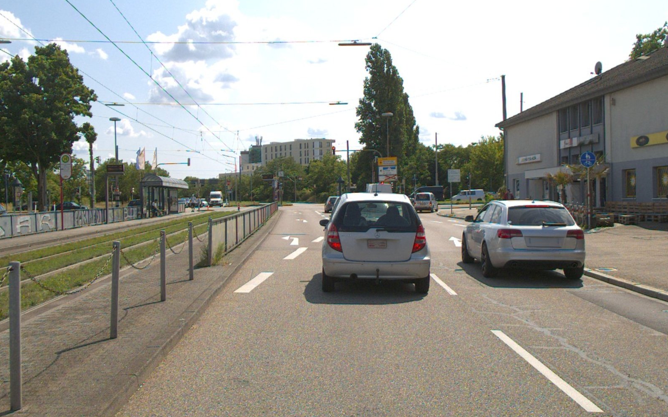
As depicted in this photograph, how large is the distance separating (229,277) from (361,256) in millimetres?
2751

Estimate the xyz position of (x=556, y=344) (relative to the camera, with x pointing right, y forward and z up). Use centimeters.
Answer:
(236, 725, -138)

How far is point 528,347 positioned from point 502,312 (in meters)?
2.14

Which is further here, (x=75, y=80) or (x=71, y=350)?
(x=75, y=80)

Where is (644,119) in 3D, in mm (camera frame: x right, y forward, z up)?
(15383, 33811, 4193)

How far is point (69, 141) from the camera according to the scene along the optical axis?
182 feet

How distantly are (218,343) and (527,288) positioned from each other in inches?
251

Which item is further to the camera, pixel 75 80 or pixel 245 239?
pixel 75 80

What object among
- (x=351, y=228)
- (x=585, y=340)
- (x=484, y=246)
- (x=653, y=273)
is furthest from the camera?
(x=484, y=246)

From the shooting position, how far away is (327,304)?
9.75 metres

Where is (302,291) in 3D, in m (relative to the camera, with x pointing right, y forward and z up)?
(-0.50, 10.98, -1.28)

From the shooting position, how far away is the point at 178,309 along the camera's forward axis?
847 cm

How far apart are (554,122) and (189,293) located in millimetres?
39121

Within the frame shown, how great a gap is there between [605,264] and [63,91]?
4690cm

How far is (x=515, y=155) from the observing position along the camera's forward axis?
173 feet

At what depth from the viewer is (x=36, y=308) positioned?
1010 cm

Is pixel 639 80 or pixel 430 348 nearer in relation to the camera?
pixel 430 348

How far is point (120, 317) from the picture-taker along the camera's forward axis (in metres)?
8.03

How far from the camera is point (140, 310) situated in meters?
8.42

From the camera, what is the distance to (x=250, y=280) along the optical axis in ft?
41.2

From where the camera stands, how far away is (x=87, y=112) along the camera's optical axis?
183 feet

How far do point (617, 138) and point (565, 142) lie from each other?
20.5 ft

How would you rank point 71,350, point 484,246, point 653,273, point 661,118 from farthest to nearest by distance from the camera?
point 661,118 → point 484,246 → point 653,273 → point 71,350
